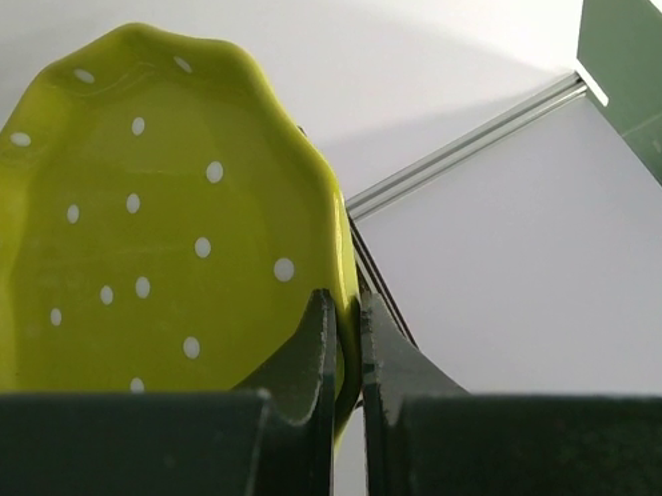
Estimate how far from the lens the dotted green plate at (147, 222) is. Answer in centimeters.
19.8 centimeters.
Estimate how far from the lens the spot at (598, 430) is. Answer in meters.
0.032 meters.
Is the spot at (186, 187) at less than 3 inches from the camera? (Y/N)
N.
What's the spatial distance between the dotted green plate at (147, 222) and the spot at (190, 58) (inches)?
2.4 inches.
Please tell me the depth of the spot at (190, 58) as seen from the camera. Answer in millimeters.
177 millimeters.
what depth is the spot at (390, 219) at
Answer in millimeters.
859 millimeters.
